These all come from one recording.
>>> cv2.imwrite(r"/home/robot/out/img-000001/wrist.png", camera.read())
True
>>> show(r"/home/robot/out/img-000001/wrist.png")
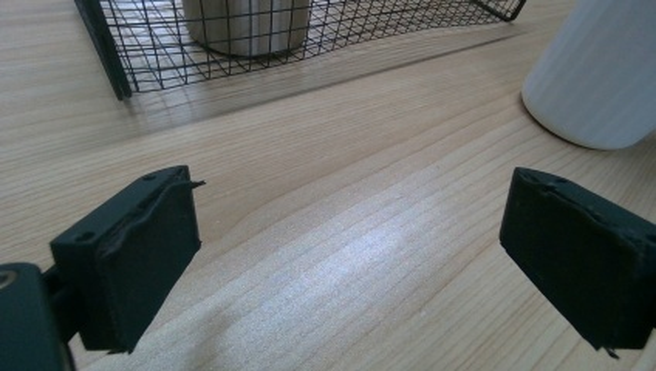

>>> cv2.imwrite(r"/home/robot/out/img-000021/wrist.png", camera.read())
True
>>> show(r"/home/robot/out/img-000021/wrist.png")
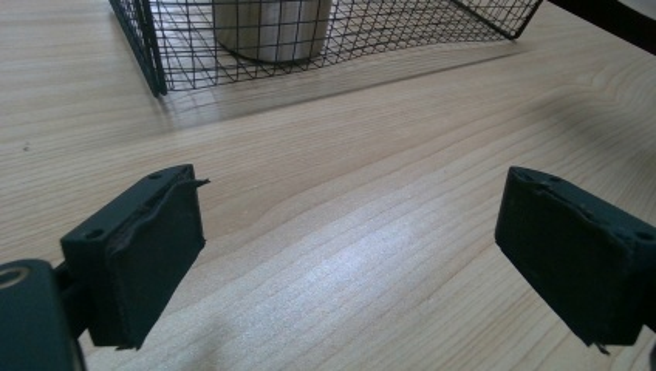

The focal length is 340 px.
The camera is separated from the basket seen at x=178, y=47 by 238mm.
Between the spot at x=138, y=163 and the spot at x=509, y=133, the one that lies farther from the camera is the spot at x=509, y=133.
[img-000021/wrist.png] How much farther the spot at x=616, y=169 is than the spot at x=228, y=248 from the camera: 93mm.
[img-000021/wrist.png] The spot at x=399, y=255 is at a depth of 161mm.
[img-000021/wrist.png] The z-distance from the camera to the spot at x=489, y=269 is 165mm.
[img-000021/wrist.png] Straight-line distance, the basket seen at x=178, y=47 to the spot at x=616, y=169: 327mm.
